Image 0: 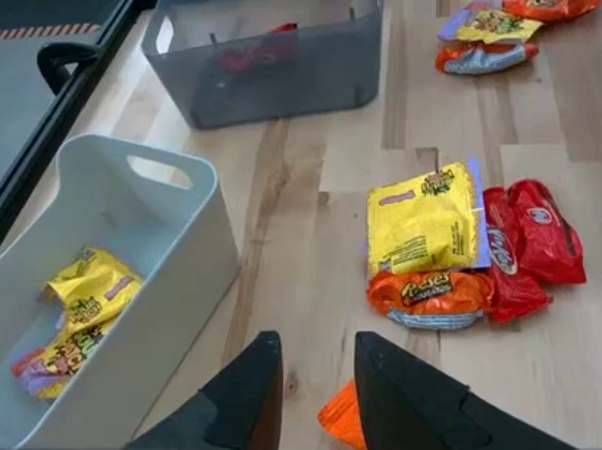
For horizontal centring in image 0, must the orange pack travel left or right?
Left

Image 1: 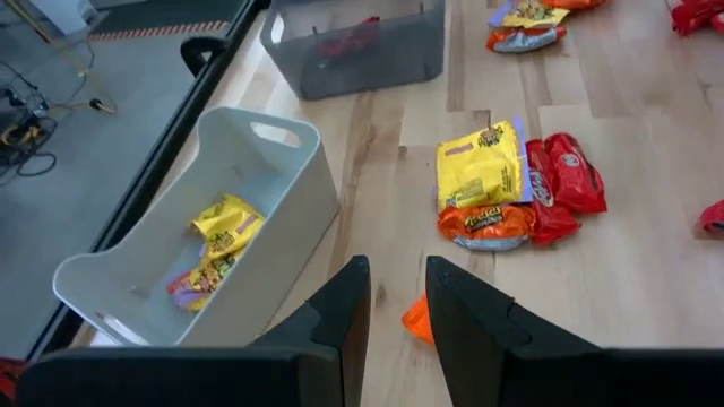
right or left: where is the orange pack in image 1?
Right

